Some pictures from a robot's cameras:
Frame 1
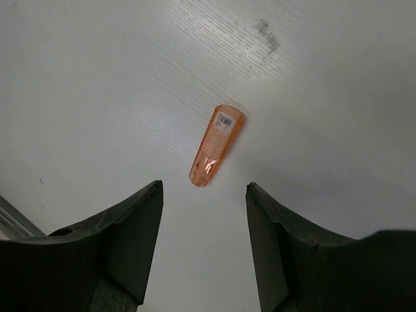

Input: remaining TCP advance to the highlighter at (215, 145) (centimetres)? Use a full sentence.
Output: Ignoring sideways offset, the highlighter at (215, 145) is ahead of the fingertips along the approach axis by 7.4 cm.
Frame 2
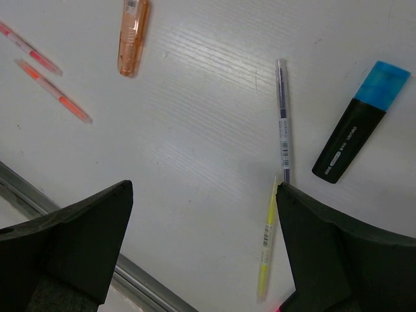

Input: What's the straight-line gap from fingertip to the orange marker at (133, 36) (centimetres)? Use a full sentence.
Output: The gap between the jaw tips and the orange marker at (133, 36) is about 20.9 cm.
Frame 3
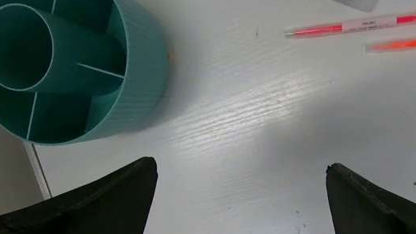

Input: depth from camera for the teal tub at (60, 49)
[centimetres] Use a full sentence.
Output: The range from the camera to the teal tub at (60, 49) is 22.3 cm.
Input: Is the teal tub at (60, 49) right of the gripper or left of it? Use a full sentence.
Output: To line up with the teal tub at (60, 49), the gripper must shift left.
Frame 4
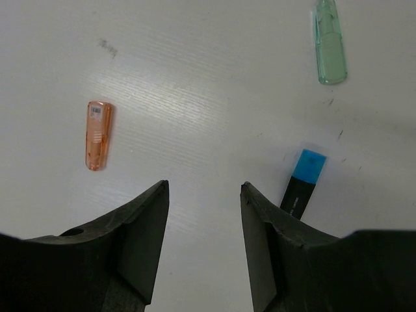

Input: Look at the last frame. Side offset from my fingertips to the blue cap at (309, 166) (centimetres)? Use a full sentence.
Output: Centering the tool tip on the blue cap at (309, 166) calls for a sideways translation of 10.9 cm right.
